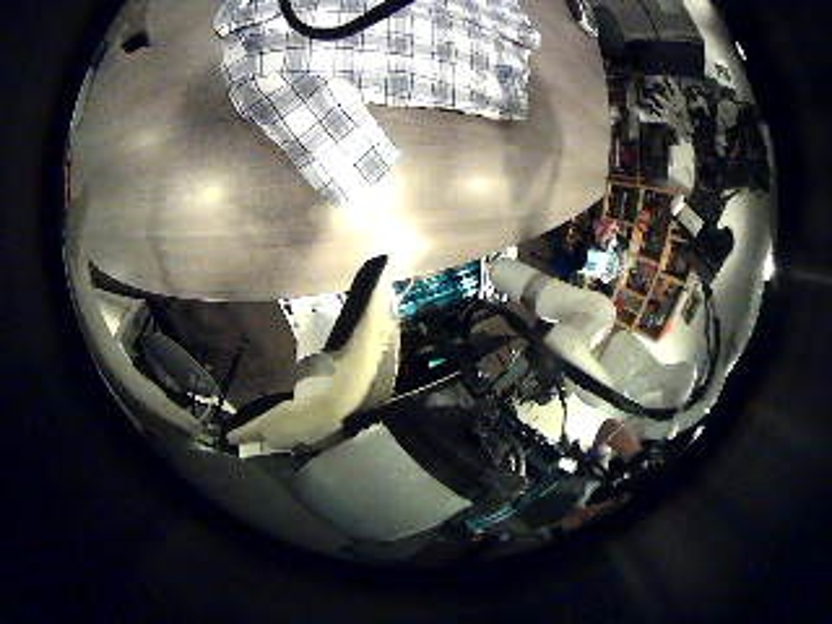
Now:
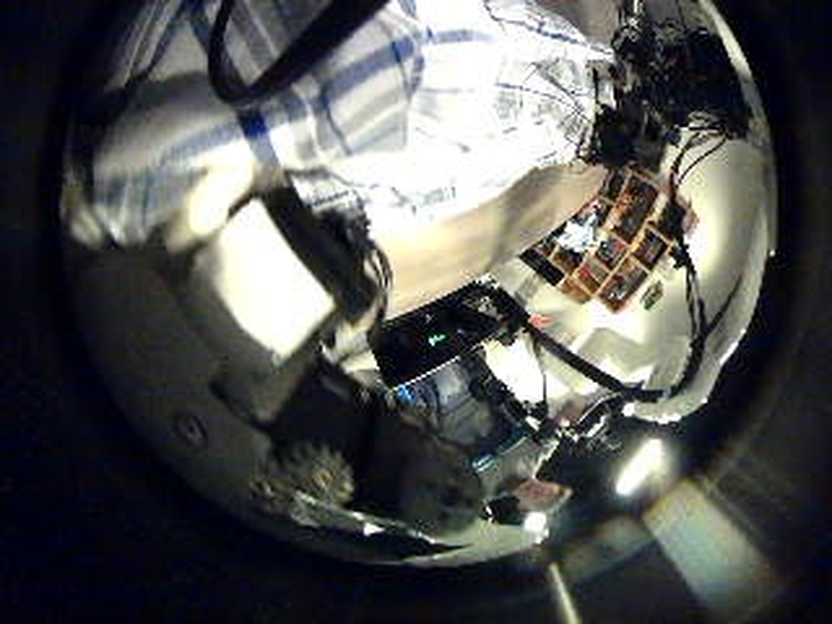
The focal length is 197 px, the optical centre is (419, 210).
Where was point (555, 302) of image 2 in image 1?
[567, 296]
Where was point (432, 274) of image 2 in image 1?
[402, 230]
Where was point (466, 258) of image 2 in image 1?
[439, 223]
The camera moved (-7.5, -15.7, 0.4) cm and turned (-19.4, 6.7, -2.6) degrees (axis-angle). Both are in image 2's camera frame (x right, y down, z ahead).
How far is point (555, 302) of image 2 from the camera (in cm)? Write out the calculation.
Match in image 1: (567, 296)
Lens distortion: too large to triangulate
Depth by eye: about 38.9 cm
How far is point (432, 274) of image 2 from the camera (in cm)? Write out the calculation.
Match in image 1: (402, 230)
Lens distortion: small
Corrected for the turn = (402, 230) rotated by (19.4, -6.7, 2.6) degrees = (378, 161)
Parallax in y = 161 - 274 = -113 px
Pixels from centre = 161 - 210 = -49 px
Depth = (focal length * move down - pixels from centre * move ahead) / parallax = (197 * (-15.7) - (-49) * 0.4) / (-113) = (-3092.9 - (-19.6)) / (-113) = -3073.3 / (-113) = 27.2 cm
